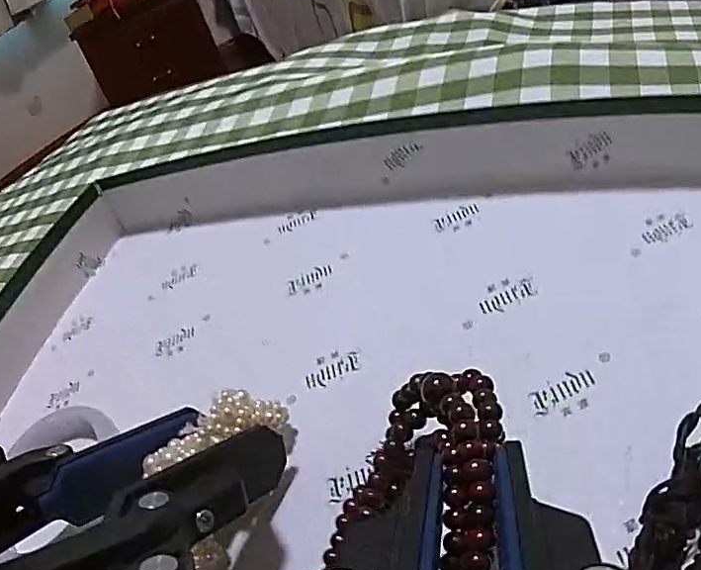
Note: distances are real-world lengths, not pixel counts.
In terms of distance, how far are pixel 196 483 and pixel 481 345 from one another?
9.0cm

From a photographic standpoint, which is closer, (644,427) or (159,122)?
(644,427)

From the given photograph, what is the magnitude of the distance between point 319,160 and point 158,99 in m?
0.421

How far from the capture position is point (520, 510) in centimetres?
8.7

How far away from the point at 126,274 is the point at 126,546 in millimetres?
211

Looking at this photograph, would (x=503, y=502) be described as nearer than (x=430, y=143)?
Yes

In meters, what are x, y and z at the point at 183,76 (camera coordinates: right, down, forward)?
(-0.625, -0.746, 2.053)

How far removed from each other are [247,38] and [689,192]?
7.499 feet

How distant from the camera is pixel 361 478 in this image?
15.5cm

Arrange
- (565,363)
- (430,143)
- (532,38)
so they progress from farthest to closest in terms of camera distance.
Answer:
(532,38) > (430,143) > (565,363)

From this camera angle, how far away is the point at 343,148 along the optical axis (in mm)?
240

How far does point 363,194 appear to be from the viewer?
0.250 meters

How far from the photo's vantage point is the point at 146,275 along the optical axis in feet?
0.909

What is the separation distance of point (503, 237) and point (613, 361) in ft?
0.220

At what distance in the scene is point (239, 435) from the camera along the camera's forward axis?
14.6 centimetres

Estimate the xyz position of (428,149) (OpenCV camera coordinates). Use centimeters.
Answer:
(2.9, -5.2, 22.6)

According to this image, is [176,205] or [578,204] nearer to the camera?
[578,204]

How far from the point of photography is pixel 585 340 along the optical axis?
0.160 m

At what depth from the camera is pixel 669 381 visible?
0.140 metres

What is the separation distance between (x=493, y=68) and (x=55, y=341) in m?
0.254

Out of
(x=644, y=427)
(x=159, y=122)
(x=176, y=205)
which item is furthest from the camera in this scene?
(x=159, y=122)

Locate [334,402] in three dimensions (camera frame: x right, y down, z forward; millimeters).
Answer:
(-5, 35, 179)

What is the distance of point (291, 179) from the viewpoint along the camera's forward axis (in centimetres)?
25.9
